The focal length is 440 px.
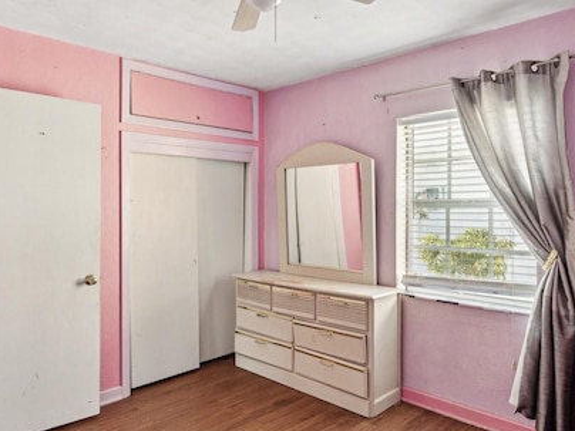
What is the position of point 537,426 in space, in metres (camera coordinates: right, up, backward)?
(1.36, -1.14, -2.40)

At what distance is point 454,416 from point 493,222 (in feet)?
4.33

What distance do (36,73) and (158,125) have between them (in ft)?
2.99

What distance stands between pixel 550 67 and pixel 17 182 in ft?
10.3

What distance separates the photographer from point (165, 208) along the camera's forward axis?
3.71 m

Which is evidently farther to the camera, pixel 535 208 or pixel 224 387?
pixel 224 387

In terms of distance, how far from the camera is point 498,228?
9.31 feet

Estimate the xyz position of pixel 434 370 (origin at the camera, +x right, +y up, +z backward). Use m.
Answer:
(1.02, -1.08, -3.08)

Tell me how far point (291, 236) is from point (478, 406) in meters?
1.96

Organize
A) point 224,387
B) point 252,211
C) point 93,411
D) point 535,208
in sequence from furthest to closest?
point 252,211
point 224,387
point 93,411
point 535,208

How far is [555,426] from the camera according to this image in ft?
7.73

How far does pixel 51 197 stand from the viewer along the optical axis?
9.21 feet

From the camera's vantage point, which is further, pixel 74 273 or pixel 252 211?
pixel 252 211

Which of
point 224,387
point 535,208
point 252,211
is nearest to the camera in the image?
point 535,208

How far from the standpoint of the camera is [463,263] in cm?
301

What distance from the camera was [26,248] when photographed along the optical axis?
270cm

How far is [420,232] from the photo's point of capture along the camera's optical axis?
322 centimetres

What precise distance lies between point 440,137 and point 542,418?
1.82m

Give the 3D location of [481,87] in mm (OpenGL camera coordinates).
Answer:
(1183, 779, -2696)

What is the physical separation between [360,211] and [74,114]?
212 cm

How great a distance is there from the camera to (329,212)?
12.1ft

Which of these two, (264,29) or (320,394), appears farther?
(320,394)

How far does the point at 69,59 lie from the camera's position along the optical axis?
3.06 meters
